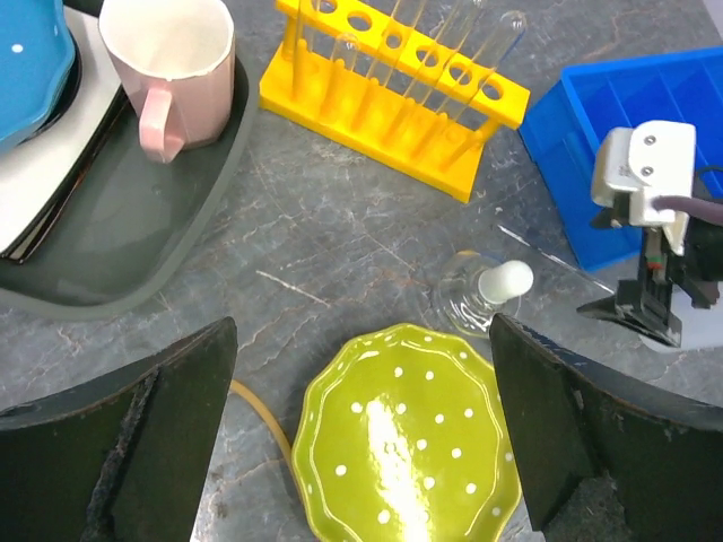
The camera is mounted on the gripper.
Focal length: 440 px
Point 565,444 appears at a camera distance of 9.4 cm.
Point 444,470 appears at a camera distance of 36.5 cm.
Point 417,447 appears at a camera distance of 36.4 cm.
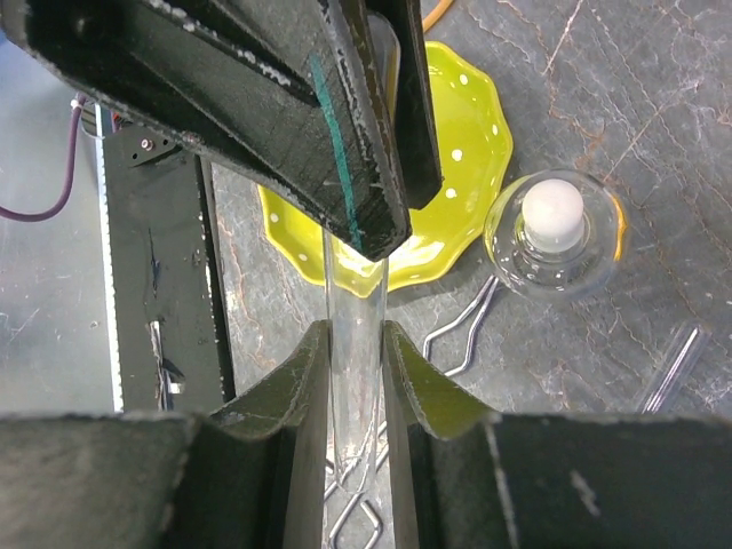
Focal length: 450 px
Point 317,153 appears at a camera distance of 9.0 cm.
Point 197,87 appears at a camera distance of 9.1 cm.
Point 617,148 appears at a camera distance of 28.9 cm.
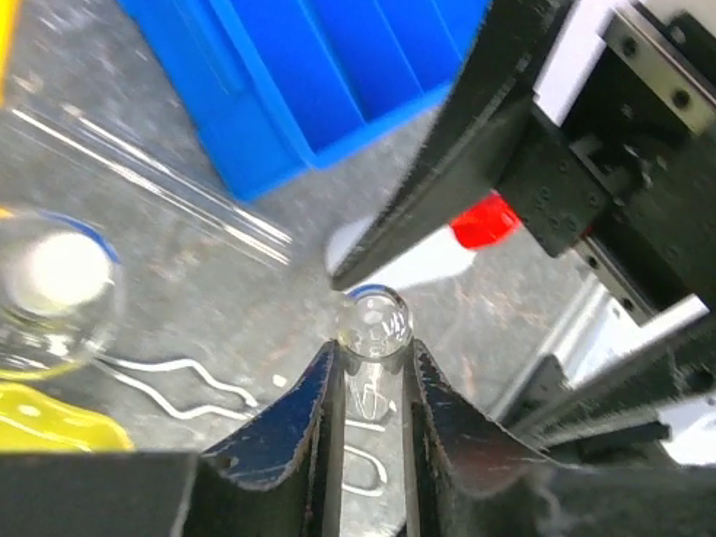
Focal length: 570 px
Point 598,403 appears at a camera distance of 16.0 cm.
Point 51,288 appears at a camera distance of 21.0 cm.
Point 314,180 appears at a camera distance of 44.4 cm.
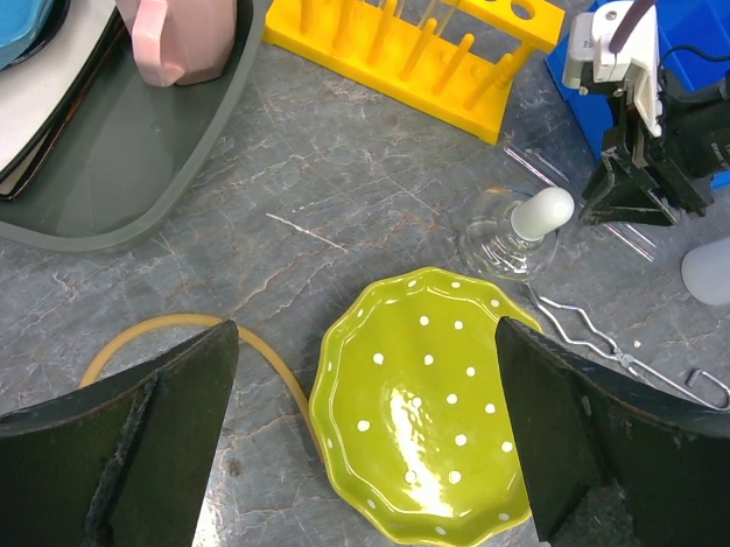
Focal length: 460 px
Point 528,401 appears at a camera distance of 11.7 cm.
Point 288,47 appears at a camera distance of 39.8 cm.
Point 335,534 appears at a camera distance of 30.8 cm.
